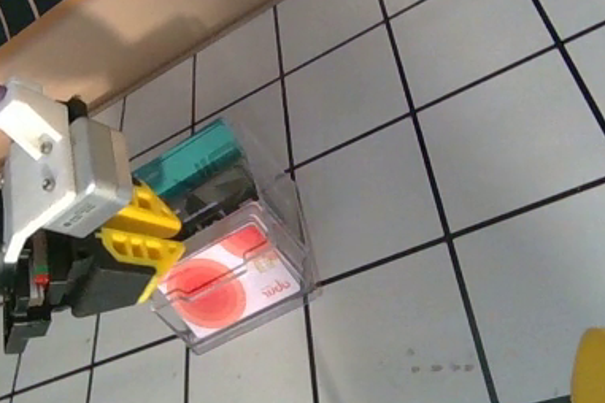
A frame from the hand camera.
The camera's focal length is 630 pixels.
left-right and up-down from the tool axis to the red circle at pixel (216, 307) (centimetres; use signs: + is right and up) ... -2.2, -21.4
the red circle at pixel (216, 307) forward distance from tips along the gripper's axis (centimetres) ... 25.5
